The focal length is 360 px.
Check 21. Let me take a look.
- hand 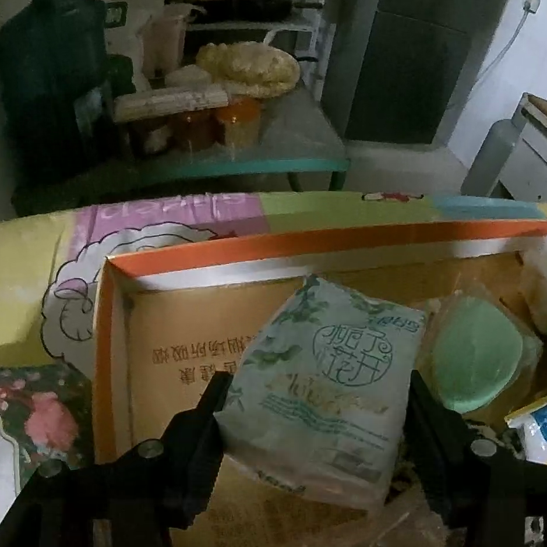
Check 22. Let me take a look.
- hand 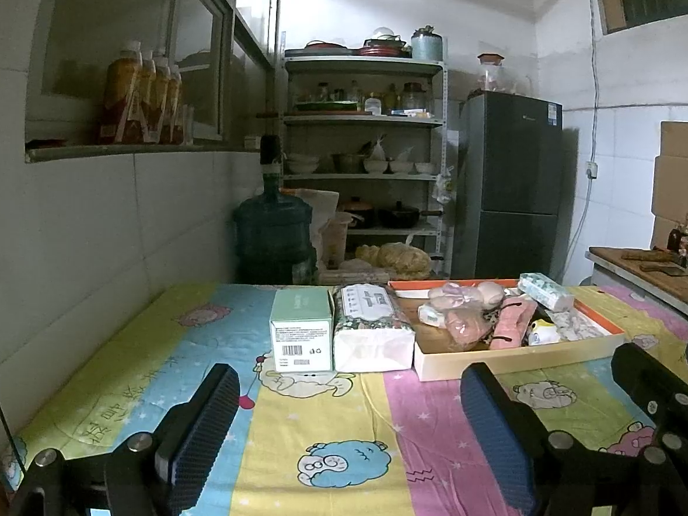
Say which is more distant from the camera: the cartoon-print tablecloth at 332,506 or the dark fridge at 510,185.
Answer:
the dark fridge
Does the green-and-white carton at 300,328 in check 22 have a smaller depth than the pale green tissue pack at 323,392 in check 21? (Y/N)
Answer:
N
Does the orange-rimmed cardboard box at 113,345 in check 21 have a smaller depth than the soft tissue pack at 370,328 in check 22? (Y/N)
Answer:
Y
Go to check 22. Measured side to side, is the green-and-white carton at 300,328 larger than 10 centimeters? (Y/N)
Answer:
N
